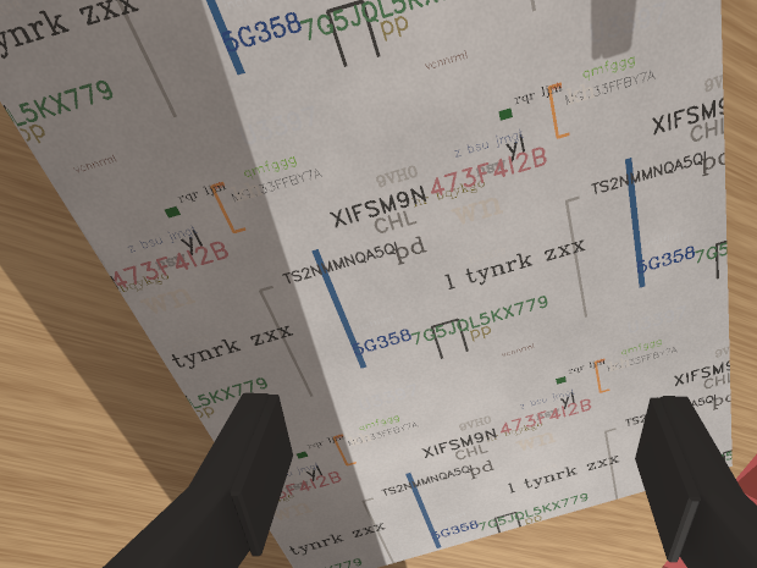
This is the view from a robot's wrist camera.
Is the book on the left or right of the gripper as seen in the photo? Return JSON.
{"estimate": "left"}
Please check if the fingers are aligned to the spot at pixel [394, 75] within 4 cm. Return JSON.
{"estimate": false}
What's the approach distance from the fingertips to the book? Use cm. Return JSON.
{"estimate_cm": 3.7}
